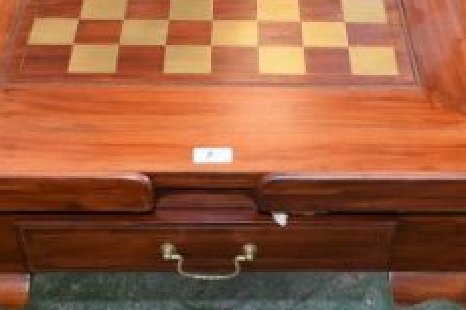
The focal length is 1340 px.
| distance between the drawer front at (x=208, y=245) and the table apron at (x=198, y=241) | 0.01 m |
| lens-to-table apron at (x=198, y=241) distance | 1.36 m |
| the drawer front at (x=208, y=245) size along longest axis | 0.37 m |
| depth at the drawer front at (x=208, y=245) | 1.37 m |
